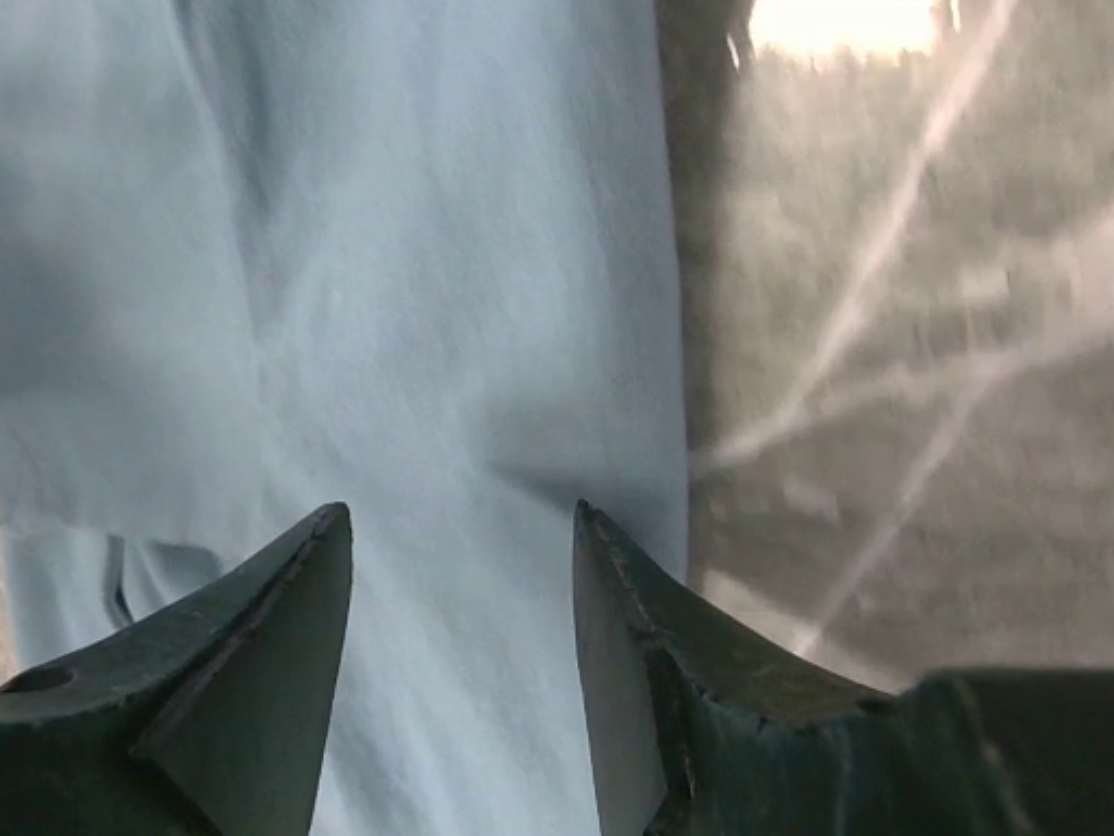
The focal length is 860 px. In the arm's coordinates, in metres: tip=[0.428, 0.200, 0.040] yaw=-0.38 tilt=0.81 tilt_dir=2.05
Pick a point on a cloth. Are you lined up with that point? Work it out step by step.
Cloth: pixel (289, 185)
Where the gripper would land, going straight down: (526, 485)
Gap right in the picture ~ -0.061 m
Gap up in the picture ~ 0.051 m
Picture right, in the arm's axes = (cos(yaw), sin(yaw)) = (cos(-0.38), sin(-0.38)) = (0.929, -0.371)
Picture up, in the arm's axes = (-sin(yaw), cos(yaw)) = (0.371, 0.929)
Move = gap right * picture right + gap up * picture up = -0.061 * (0.929, -0.371) + 0.051 * (0.371, 0.929) = (-0.038, 0.070) m
New position = tip + move = (0.428, 0.200) + (-0.038, 0.070) = (0.390, 0.270) m
Length of the move = sqrt((-0.038)**2 + 0.070**2) = 0.080 m
Lined up (within 0.02 m)? 0.080 >= 0.02, so no
